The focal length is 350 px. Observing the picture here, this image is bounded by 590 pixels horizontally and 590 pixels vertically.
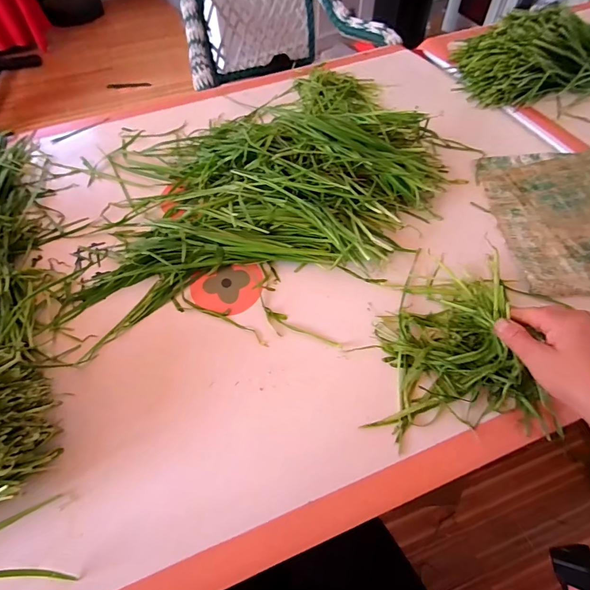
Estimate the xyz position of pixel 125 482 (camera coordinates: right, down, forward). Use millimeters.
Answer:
(-167, 187, 334)

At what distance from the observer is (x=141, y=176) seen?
0.590 metres

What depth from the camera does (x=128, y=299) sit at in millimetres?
454

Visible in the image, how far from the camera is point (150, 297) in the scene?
45.3 cm

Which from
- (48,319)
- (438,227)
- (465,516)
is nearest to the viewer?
(48,319)

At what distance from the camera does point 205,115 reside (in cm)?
68.4

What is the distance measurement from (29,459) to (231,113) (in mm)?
641

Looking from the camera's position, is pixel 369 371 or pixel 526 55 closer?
pixel 369 371

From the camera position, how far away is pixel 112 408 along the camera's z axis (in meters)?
0.370

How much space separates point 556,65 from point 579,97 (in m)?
0.075

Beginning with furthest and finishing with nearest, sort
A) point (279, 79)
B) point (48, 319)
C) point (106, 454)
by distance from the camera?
point (279, 79) > point (48, 319) > point (106, 454)

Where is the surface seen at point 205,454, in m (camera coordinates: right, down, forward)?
(-0.093, 0.166, 0.353)

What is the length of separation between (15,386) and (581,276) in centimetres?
66.5

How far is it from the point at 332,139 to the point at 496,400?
15.72 inches

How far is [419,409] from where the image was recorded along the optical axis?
370 millimetres

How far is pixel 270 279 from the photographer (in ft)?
1.542

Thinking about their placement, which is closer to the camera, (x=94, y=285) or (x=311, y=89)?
(x=94, y=285)

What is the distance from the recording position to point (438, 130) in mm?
624

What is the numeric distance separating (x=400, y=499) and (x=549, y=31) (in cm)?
76.1

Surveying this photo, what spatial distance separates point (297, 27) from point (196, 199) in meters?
1.081

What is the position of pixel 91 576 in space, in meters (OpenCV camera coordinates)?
(-0.180, 0.251, 0.294)

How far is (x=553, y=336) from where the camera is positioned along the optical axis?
12.22 inches

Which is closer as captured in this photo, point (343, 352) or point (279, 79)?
point (343, 352)
